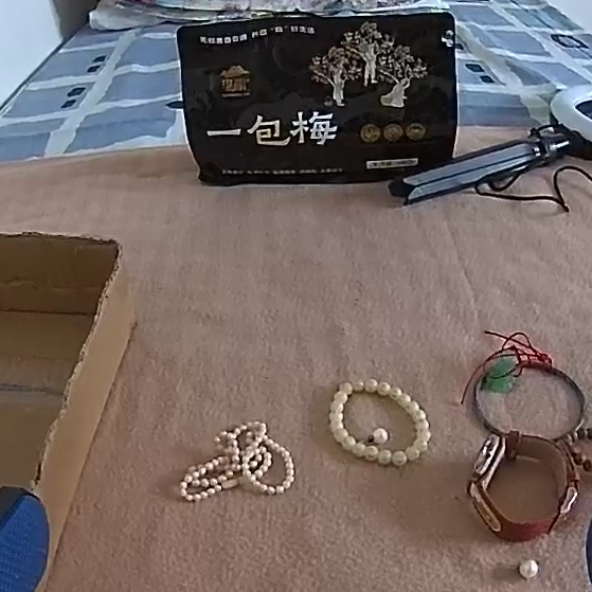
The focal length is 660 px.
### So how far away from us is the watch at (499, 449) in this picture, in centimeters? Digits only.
32.9

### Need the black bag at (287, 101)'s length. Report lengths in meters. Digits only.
0.236

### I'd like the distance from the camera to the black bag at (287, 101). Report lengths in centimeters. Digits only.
54.1

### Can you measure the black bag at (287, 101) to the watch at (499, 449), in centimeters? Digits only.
35.1

